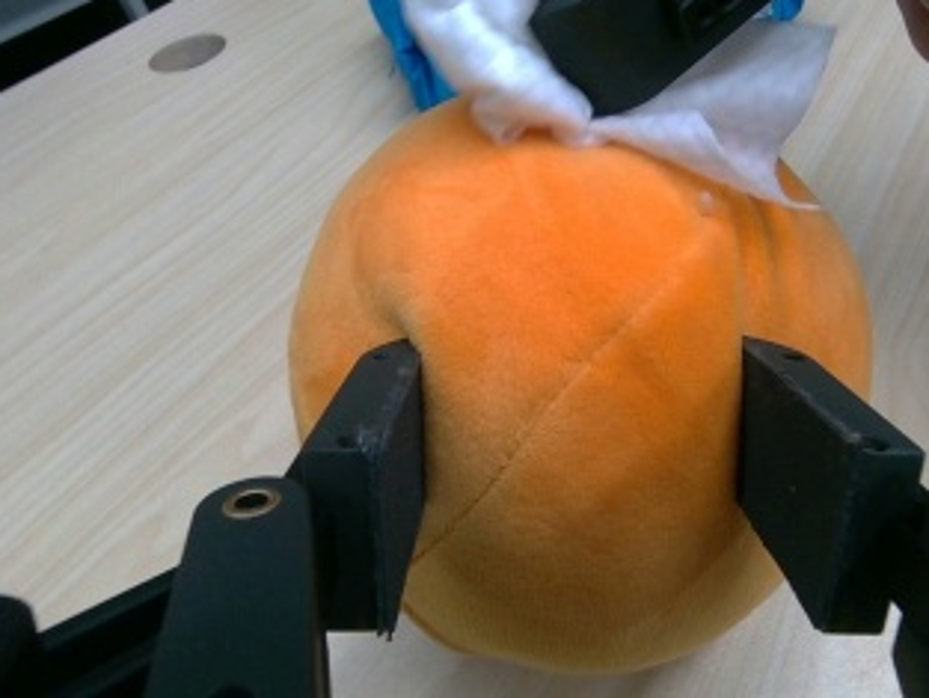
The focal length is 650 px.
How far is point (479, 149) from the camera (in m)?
0.094
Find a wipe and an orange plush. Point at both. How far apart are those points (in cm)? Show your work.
Wipe: at (716, 126), depth ≈ 9.3 cm
Orange plush: at (577, 274), depth ≈ 8.4 cm
Gap across the image ≈ 3.1 cm
Depth gap = 9.3 - 8.4 = 0.9 cm
Straight-line distance = sqrt(gap across the image^2 + depth gap^2) = sqrt(3.1^2 + 0.9^2) = 3.2 cm
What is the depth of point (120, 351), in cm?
24.6
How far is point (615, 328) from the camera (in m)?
0.083
